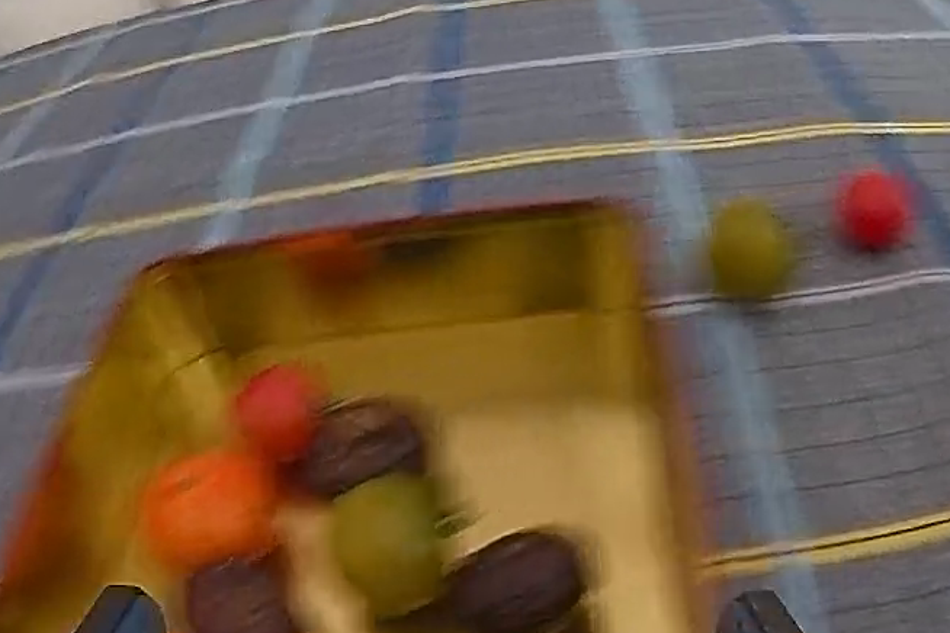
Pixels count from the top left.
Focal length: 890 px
- Does the green fruit @ (387,520) surpass 47mm in width?
A) No B) Yes
- A
- Please tell me the depth of the red fruit @ (870,206) as seen from the camera.
A) 476mm B) 299mm
- B
